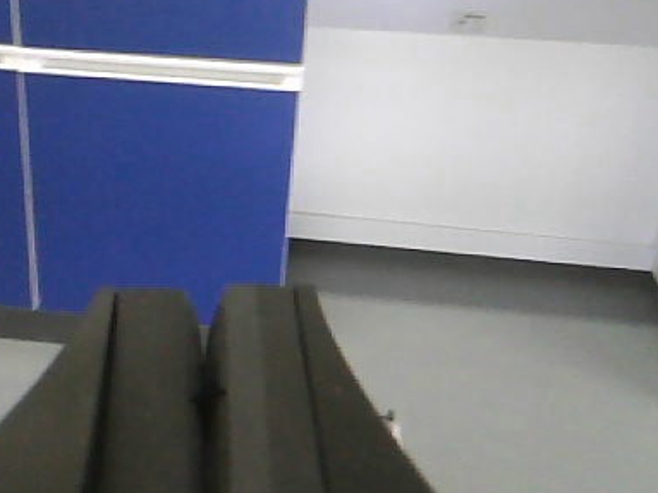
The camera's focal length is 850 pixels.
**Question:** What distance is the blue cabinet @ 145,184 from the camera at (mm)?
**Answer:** Looks like 1244 millimetres.

